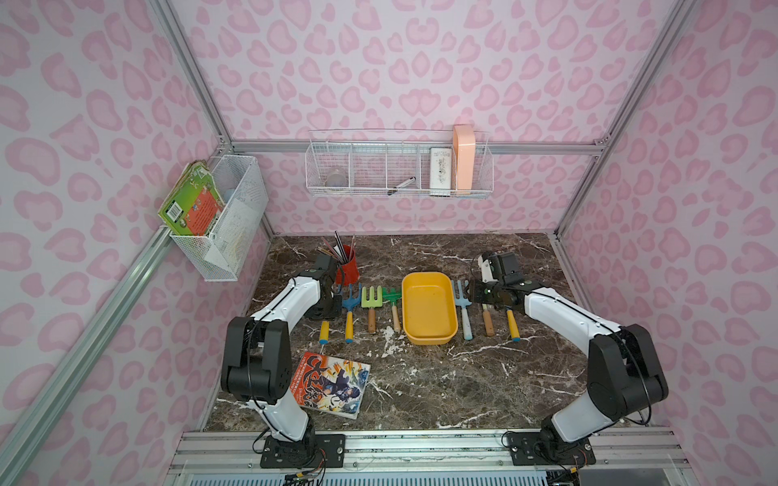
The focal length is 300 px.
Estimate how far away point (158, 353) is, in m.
0.715
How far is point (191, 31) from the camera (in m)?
0.749
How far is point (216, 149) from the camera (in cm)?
92.0
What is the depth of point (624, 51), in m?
0.793
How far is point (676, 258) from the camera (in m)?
0.764
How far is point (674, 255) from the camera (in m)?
0.773
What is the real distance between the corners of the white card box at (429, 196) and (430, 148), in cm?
14.9
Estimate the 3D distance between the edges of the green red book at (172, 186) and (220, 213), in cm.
14.5
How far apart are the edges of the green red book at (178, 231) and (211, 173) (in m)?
0.173
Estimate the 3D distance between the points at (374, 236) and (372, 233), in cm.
1.5
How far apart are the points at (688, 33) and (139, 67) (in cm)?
126.5
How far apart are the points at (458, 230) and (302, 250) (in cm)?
63.8
